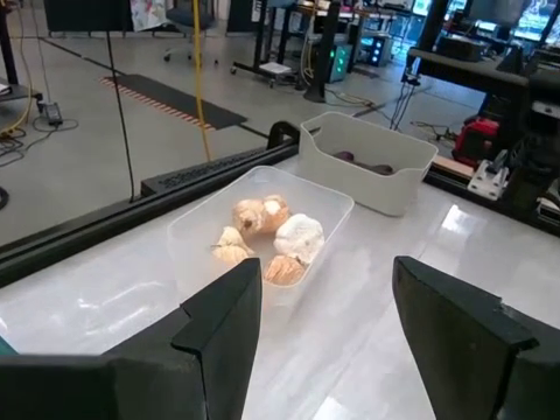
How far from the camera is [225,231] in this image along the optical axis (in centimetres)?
42.1

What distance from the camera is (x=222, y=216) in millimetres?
437

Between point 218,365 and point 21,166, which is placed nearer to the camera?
point 218,365

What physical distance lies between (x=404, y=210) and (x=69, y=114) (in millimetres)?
2940

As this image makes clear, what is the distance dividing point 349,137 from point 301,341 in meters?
0.420

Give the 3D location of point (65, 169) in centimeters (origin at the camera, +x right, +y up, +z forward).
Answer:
(-121.3, 22.8, 216.4)

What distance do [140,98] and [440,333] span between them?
357.8 centimetres

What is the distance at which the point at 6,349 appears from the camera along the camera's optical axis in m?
0.217

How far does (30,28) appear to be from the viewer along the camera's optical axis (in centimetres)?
436.9

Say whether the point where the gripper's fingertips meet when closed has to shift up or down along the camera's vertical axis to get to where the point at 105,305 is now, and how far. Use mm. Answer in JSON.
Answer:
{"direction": "down", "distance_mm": 63}

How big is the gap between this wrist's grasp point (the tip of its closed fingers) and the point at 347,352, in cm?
24.6

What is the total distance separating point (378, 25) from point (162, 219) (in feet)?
16.281

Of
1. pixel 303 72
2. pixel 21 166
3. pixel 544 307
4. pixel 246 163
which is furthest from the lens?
pixel 303 72

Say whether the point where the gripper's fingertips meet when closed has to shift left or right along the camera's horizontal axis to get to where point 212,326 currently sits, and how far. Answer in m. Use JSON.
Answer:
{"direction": "left", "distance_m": 0.025}

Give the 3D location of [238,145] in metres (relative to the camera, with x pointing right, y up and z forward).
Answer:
(-0.298, 0.466, 2.744)

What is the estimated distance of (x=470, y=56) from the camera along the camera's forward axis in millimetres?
1144

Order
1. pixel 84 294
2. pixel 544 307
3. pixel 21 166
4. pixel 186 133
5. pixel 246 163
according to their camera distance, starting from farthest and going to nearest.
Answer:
pixel 186 133 → pixel 21 166 → pixel 246 163 → pixel 544 307 → pixel 84 294

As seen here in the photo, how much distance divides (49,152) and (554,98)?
257.3 cm

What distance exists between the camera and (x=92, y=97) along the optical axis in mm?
3186

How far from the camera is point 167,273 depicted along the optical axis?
37.6 cm

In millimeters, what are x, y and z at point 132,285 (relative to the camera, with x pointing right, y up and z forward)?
(-138, -70, 355)

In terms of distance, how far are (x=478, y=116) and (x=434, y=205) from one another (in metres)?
3.216

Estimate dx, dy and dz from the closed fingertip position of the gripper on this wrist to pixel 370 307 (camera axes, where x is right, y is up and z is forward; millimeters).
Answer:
(79, -79, 271)

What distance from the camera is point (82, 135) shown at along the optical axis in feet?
8.377

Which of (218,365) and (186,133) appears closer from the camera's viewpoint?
(218,365)

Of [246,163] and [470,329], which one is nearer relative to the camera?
[470,329]

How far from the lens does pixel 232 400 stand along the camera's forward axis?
78 mm
